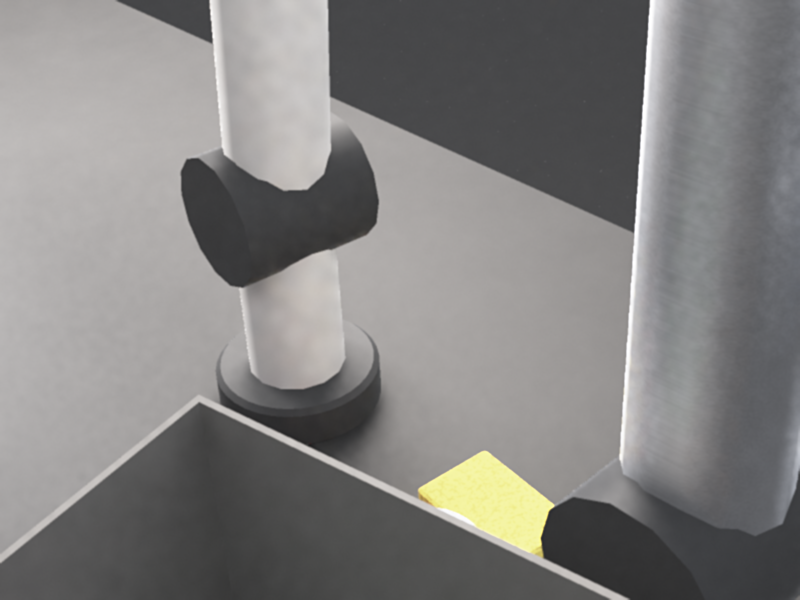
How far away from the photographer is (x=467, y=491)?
875 millimetres

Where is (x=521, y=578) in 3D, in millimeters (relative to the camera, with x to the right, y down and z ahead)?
(54, 123, 589)

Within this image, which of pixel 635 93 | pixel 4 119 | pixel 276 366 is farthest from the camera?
pixel 635 93

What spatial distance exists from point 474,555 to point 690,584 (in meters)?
0.099

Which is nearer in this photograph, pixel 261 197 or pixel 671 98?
pixel 671 98

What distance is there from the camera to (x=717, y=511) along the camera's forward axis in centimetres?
61.1

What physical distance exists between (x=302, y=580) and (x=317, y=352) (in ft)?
0.897

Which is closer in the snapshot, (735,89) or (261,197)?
(735,89)

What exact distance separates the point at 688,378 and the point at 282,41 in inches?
13.77

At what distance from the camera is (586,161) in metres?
2.724

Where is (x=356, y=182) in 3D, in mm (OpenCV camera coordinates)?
(-29, -78, 889)

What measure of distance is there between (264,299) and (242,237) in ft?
0.249

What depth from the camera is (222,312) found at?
1106mm

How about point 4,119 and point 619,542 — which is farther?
point 4,119

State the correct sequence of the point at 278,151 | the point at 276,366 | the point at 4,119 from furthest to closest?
the point at 4,119 → the point at 276,366 → the point at 278,151

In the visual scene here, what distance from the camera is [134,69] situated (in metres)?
1.479

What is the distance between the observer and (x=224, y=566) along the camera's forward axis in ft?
2.439

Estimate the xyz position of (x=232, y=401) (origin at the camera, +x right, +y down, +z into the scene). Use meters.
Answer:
(-0.121, 0.074, 0.966)

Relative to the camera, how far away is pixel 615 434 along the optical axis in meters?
0.966

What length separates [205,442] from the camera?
27.17 inches

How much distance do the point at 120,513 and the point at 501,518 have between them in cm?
28.9

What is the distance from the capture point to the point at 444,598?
633mm

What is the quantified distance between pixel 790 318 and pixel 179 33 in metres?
1.129
